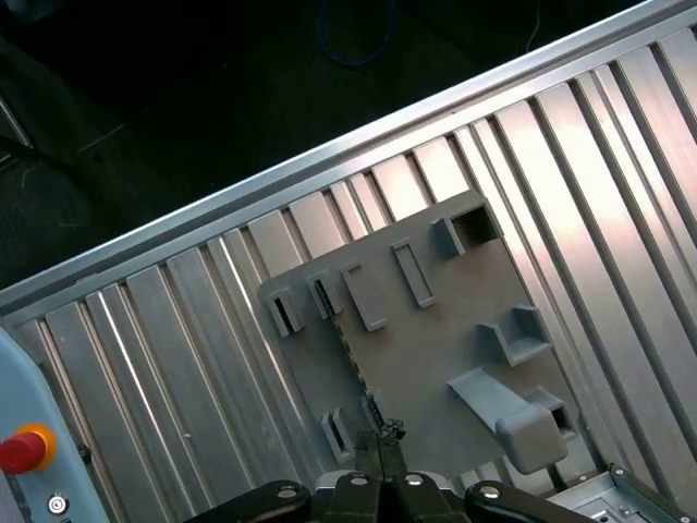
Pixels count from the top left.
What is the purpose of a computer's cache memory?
It stores frequently used data so that the processor can access it quickly.
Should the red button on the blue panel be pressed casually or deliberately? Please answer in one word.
Deliberately
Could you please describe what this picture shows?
A grey board with several raised holders lies on a ribbed metal surface, with a dark gripper at the bottom edge and a red button on a blue panel at the left.
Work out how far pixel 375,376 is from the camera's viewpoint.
about 14.4 in
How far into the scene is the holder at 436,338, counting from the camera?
about 14.4 in
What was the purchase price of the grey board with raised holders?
The photo cannot show that.
